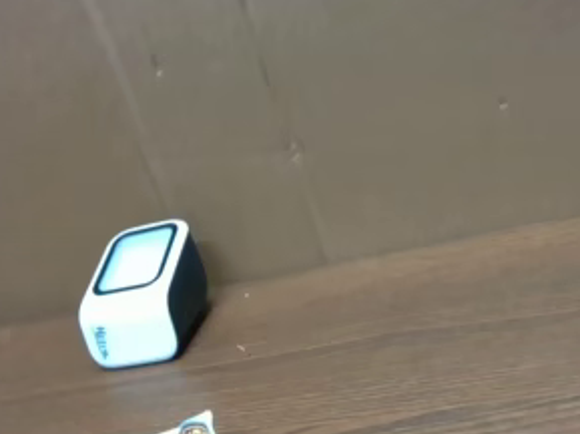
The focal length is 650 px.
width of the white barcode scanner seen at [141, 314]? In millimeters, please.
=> about 117 mm
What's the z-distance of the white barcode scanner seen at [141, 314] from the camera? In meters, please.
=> about 0.556 m
